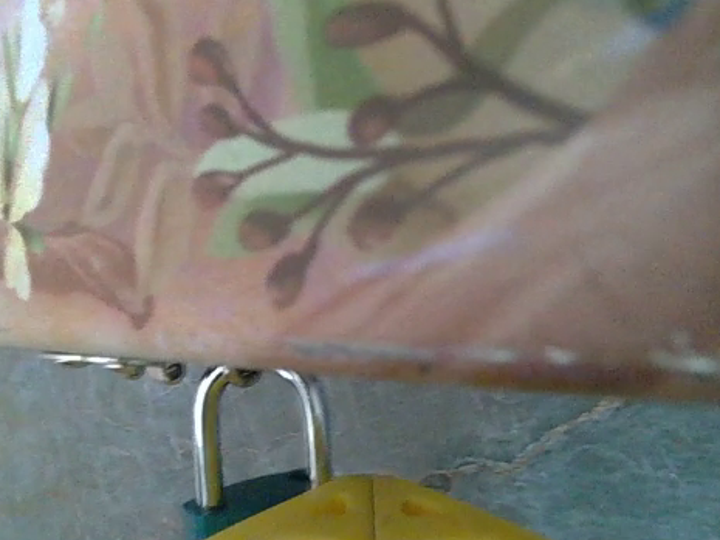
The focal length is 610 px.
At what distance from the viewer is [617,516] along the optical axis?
0.353 feet

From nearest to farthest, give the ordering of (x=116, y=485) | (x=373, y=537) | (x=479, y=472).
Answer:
(x=373, y=537), (x=479, y=472), (x=116, y=485)

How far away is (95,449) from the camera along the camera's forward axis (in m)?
0.271

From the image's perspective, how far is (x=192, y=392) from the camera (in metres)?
0.208

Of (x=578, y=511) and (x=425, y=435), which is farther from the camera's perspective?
(x=425, y=435)

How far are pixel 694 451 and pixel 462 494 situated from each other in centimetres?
5.1

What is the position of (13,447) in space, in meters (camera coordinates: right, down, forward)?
(-0.201, 0.103, 0.354)

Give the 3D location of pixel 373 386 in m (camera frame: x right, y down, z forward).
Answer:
(0.004, 0.028, 0.148)

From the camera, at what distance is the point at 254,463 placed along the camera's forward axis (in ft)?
0.610

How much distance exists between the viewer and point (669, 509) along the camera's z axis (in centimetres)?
10.1

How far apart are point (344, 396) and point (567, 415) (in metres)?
0.061

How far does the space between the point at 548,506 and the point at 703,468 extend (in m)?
0.031

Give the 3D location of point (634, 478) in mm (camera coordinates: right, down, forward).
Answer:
(49, 37, 105)

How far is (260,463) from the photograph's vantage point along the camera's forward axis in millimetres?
183

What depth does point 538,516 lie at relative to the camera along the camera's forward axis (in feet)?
0.391

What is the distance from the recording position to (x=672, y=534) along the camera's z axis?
10.1 centimetres

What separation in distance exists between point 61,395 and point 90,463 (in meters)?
0.039

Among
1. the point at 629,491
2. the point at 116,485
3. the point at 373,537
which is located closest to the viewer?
the point at 373,537

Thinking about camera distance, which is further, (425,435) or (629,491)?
(425,435)

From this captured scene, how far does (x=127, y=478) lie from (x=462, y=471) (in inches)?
6.79

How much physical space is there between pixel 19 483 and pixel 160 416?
189 millimetres

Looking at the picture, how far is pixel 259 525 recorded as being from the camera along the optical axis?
7.3cm

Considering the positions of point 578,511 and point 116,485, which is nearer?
point 578,511
